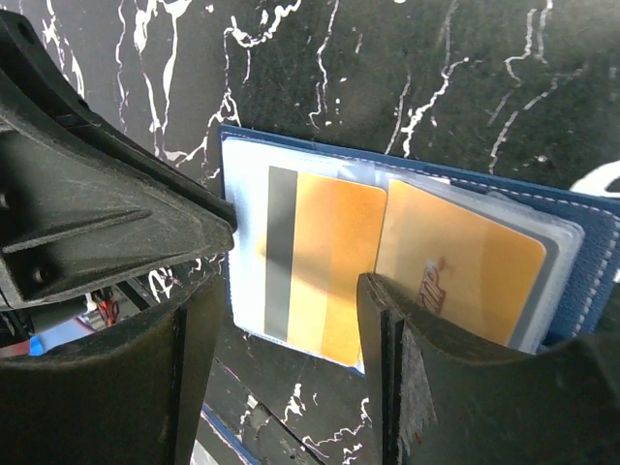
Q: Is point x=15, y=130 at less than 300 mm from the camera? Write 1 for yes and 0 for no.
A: 1
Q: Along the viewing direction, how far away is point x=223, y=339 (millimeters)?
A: 251 mm from the camera.
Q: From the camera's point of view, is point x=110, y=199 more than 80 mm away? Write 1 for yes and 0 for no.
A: 1
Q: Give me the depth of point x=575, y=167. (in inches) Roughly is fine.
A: Roughly 4 in from the viewpoint.
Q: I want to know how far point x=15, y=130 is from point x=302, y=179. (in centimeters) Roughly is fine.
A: Around 10 cm.
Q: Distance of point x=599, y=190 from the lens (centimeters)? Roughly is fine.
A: It's about 10 cm away.
